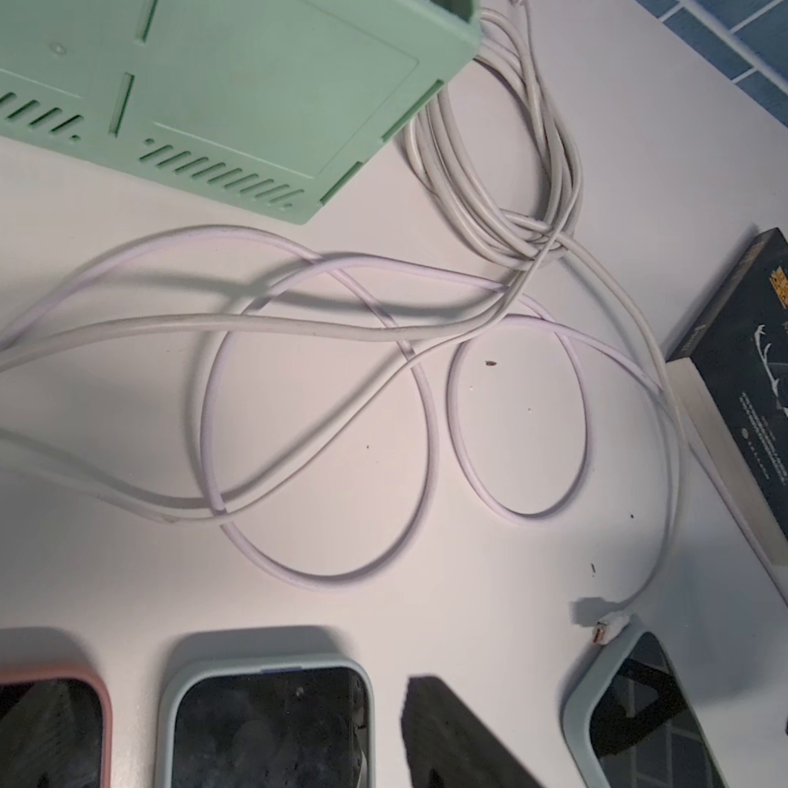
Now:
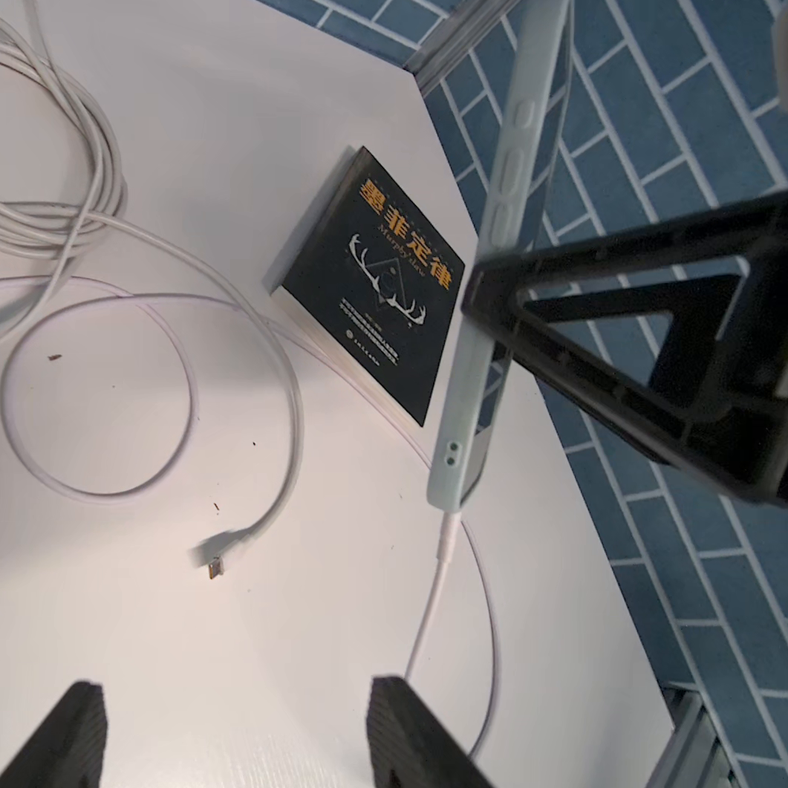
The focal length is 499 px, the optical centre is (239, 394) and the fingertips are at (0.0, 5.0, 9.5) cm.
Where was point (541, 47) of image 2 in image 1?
out of view
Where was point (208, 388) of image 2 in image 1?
[602, 440]
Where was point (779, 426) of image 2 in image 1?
out of view
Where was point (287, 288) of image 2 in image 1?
[693, 363]
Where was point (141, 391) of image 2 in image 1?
[548, 422]
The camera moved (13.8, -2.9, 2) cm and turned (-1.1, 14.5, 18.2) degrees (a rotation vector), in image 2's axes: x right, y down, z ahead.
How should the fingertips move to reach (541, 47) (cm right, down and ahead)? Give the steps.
Same point in image 1: out of view, so can't triangulate
Depth ≈ 13.2 cm
Right of the camera ≈ 8.0 cm
Down from the camera ≈ -8.6 cm
From the fingertips = (right, down, depth) − fingertips = (8.0, -8.6, 13.2) − (0.0, 5.0, 9.5) = (8.0, -13.6, 3.7) cm
If I closed now, would that point be between the fingertips? no
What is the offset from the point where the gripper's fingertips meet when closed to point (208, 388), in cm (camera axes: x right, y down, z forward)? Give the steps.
Same point in image 1: (602, 440)
Lens distortion: small
With the camera's turn undone = (602, 440) rotated by (1.1, -14.5, -18.2) degrees = (433, 343)
Parallax in x = 433 − 208 = 225 px
Pixels from centre = 433 − 239 = 194 px
Depth = (focal length × move right − pixels from centre × move ahead) / parallax = (499 × 13.8 − 194 × 2) / 225 = (6886.2 − 388) / 225 = 6498.2 / 225 = 28.9 cm
Right of the camera = (x − centre x) × depth / focal length = (208 − 239) × 28.9 / 499 = -1.8 cm
Down from the camera = (y − centre y) × depth / focal length = (388 − 394) × 28.9 / 499 = -0.3 cm
From the fingertips = (right, down, depth) − fingertips = (-1.8, -0.3, 28.9) − (0.0, 5.0, 9.5) = (-1.8, -5.3, 19.4) cm
If I closed now, would that point be between the fingertips? no
